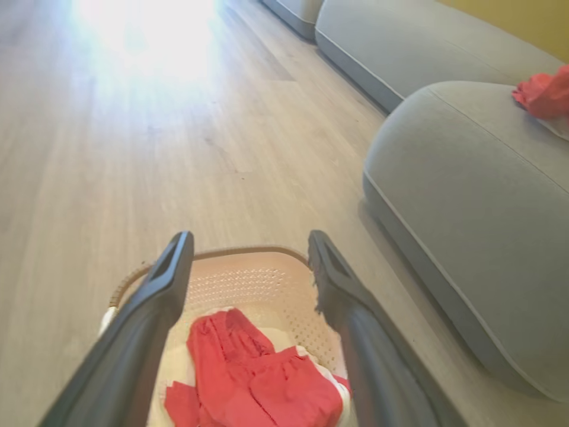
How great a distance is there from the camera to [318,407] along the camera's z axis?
325 mm

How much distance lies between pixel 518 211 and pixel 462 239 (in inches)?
3.92

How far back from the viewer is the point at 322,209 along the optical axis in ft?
2.601

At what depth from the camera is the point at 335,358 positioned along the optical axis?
0.403 meters

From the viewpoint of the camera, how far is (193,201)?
0.708 meters

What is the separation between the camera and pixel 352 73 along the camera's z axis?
1425 millimetres

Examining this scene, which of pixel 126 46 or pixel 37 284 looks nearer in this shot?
pixel 37 284

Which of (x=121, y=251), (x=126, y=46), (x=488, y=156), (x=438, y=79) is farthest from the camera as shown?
(x=126, y=46)

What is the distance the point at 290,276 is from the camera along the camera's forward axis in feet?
1.630

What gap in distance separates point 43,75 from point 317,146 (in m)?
1.033

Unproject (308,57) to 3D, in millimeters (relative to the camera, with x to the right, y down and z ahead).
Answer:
(134, -893, 1640)

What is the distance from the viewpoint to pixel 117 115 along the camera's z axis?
0.882 m

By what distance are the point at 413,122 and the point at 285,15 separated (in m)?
1.814

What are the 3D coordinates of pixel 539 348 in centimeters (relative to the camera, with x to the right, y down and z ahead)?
(36.2, 19.2, 43.3)

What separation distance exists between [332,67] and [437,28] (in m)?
0.641

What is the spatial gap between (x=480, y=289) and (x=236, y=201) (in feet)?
1.735

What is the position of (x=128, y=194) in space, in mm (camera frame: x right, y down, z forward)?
(-381, -47, 678)

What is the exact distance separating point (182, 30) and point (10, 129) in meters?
1.154

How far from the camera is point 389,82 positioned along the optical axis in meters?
1.201

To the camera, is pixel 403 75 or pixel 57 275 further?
pixel 403 75

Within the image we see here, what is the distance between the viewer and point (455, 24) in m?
1.103

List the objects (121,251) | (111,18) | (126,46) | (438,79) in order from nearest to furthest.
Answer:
(121,251) < (438,79) < (126,46) < (111,18)
